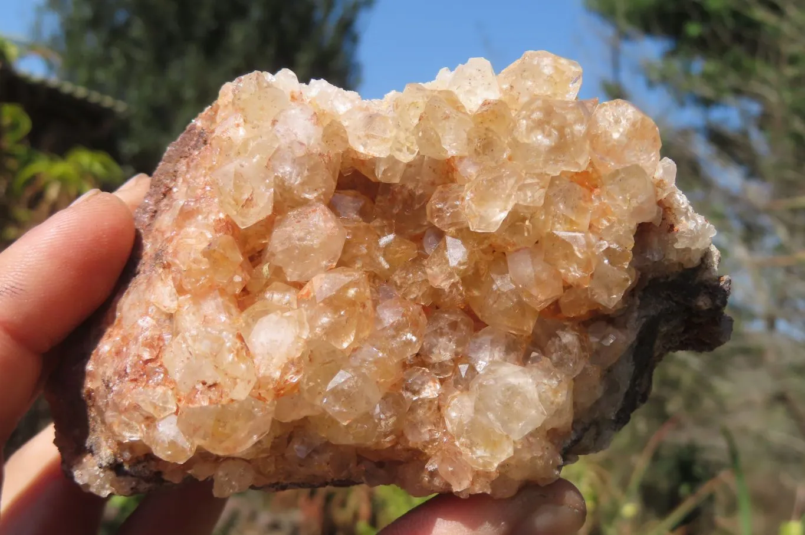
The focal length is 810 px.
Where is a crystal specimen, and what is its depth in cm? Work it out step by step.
Position in the image: (392, 288)
Endpoints: (59, 371), (706, 220)
Apparent span = sqrt((706 - 59)**2 + (371 - 220)**2) = 664 px
Physical span ~ 10.7 cm
Depth = focal length * physical span / apparent span = 810 * 10.7 / 664 = 13.1 cm
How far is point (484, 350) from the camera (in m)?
0.13
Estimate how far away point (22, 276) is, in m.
0.14
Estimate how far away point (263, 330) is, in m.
0.12
